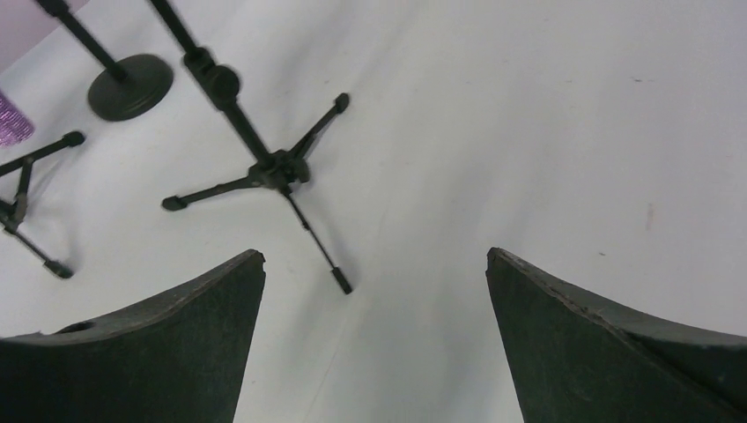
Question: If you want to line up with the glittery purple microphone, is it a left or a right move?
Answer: left

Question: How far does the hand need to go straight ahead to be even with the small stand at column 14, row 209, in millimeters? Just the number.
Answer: 165

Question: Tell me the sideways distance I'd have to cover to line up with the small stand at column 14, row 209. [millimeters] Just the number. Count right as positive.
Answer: -372

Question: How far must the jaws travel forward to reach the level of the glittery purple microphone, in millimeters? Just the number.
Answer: 207

